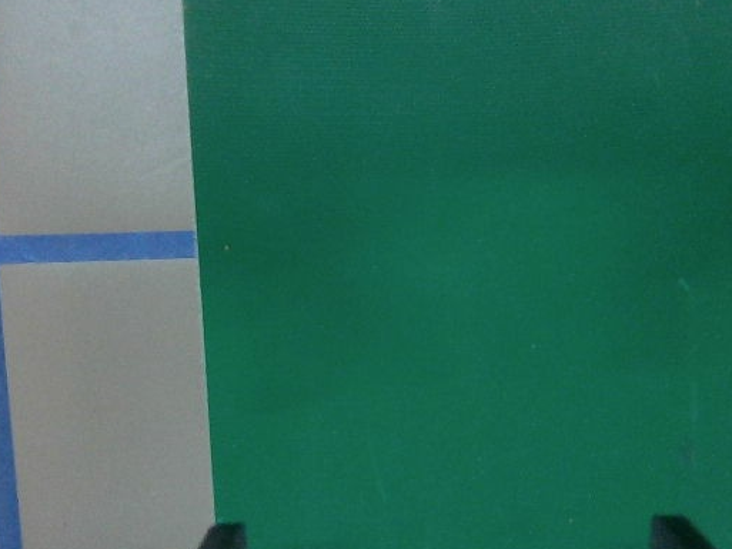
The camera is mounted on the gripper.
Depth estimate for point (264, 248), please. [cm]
I'd estimate 17.2 cm.

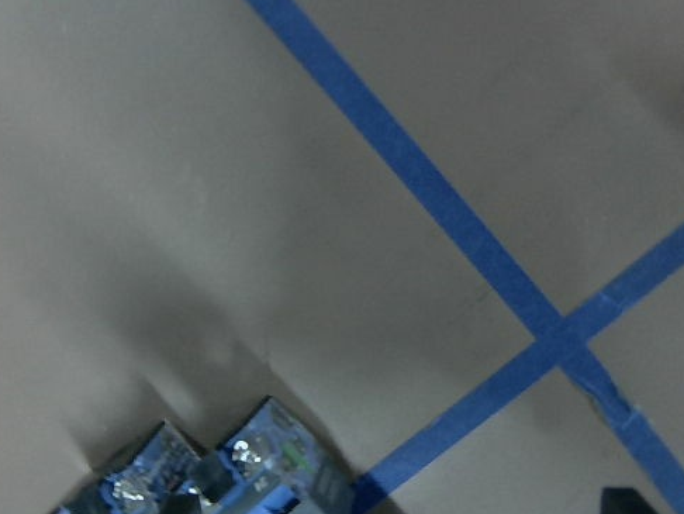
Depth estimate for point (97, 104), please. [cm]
I'd estimate 18.8 cm.

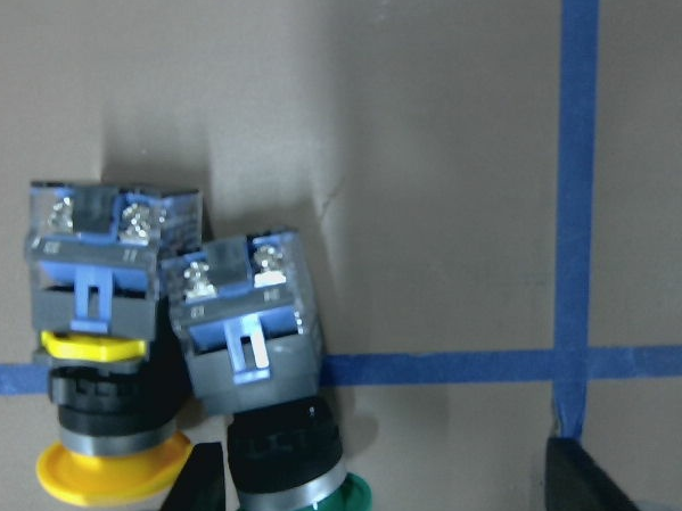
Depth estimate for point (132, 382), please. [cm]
I'd estimate 12.4 cm.

